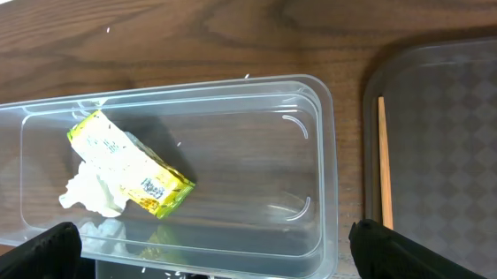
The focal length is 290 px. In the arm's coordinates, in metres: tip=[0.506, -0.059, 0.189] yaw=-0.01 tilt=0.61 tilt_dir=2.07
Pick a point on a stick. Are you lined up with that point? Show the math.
Stick: at (384, 147)
Spot straight below the gripper: (279, 184)
Gap right in the picture ≈ 0.090 m
Gap up in the picture ≈ 0.036 m
Picture right, in the arm's axes = (cos(yaw), sin(yaw)) = (cos(-0.01), sin(-0.01)) = (1.000, -0.010)
Picture up, in the arm's axes = (-sin(yaw), cos(yaw)) = (0.010, 1.000)
Move = gap right · picture right + gap up · picture up = 0.090 · (1.000, -0.010) + 0.036 · (0.010, 1.000) = (0.090, 0.035) m
New position = tip + move = (0.506, -0.059) + (0.090, 0.035) = (0.596, -0.024) m
Distance to move = √(0.090² + 0.035²) = 0.097 m
Lined up (within 0.02 m)? 0.097 ≥ 0.02, so no
